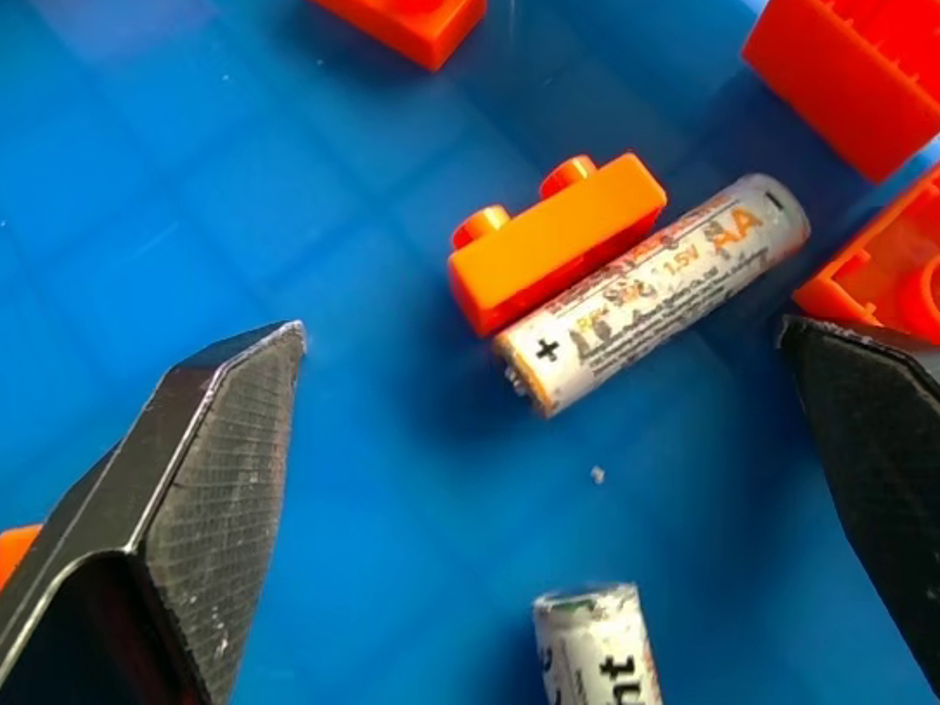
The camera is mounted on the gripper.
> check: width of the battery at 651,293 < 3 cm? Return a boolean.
true
